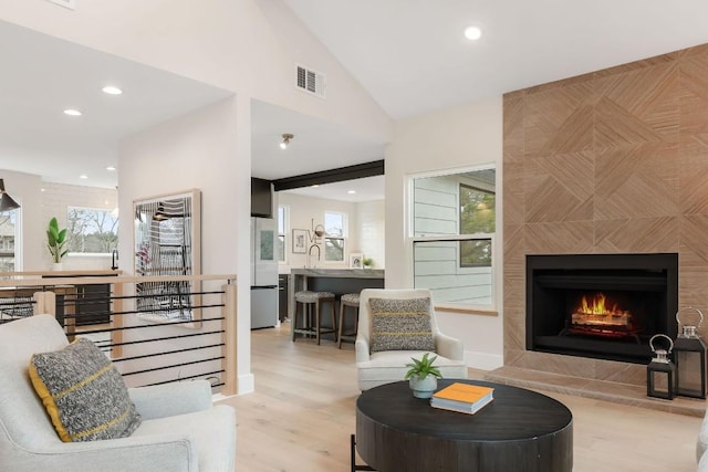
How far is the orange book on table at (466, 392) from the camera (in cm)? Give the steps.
Endpoints: (433, 397), (493, 389)
Physical size ≈ 30.3 cm
Size in pixels = sqrt((493 - 433)^2 + (397 - 389)^2) = 61 px
Focal length ≈ 490 px
Depth = focal length * physical size / size in pixels = 490 * 30.3 / 61 = 243.4 cm
